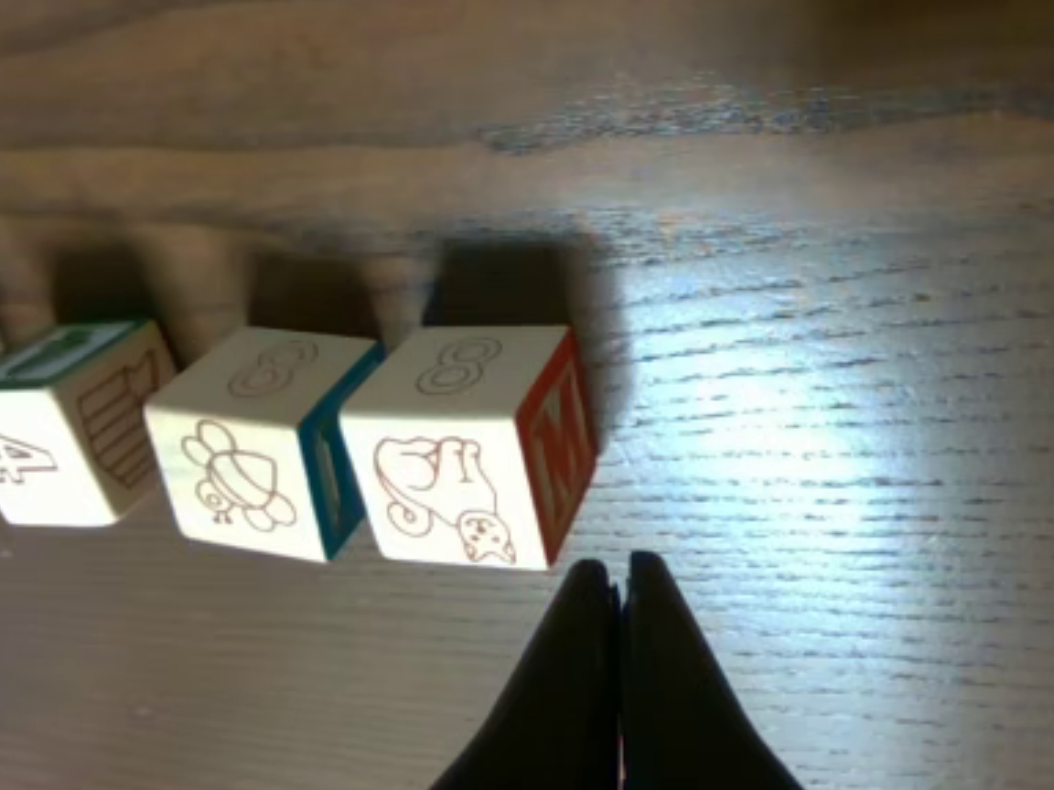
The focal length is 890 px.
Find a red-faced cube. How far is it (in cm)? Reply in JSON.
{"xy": [465, 421], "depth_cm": 13.2}
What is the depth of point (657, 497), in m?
0.167
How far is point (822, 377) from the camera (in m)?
0.147
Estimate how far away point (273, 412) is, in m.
0.146
